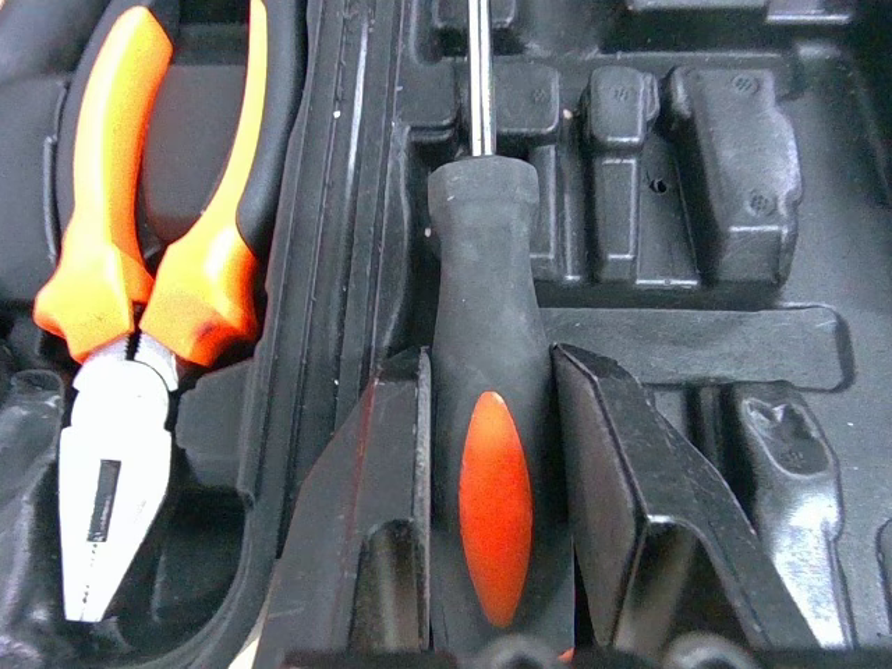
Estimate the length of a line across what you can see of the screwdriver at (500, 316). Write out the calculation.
True size ≈ 1.6 cm
Edges: (437, 317), (540, 316)
Size in pixels = √((540 − 437)² + (317 − 316)²) = 103 px
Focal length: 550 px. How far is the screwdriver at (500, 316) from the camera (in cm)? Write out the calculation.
Distance = focal length × true size / size in pixels = 550 × 1.6 / 103 = 8.5 cm
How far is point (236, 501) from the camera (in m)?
0.104
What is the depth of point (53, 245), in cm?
11.5
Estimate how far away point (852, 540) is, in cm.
10.6
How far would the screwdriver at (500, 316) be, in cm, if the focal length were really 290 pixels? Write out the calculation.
Distance = focal length × true size / size in pixels = 290 × 1.6 / 103 = 4.5 cm
